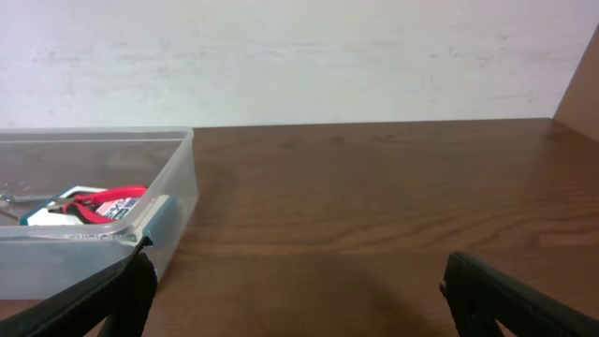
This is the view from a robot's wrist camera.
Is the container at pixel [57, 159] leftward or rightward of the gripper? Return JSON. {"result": "left"}
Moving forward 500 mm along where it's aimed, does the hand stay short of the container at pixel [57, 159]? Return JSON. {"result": false}
